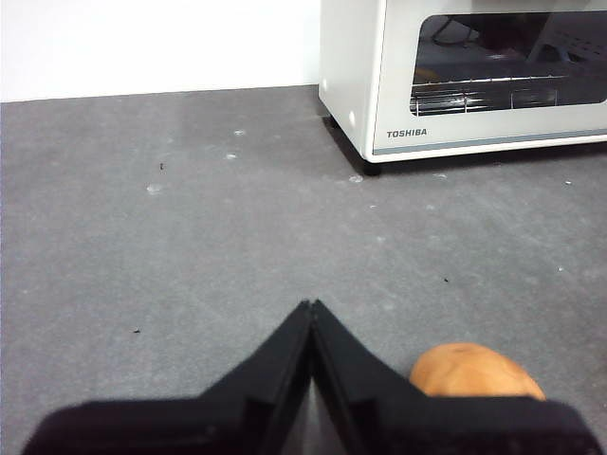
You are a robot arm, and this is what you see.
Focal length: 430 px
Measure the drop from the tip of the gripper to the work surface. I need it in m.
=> 0.124
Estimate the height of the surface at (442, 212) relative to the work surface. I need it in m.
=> 0.000
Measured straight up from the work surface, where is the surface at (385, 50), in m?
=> 0.134
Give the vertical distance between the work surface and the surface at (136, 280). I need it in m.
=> 0.000
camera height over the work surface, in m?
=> 0.219
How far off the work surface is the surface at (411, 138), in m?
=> 0.049
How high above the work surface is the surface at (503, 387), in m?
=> 0.064
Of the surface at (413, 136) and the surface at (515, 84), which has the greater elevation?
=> surface at (515, 84)
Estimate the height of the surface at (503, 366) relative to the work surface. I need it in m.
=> 0.060
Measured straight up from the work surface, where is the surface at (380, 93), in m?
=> 0.096
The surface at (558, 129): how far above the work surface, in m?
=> 0.046
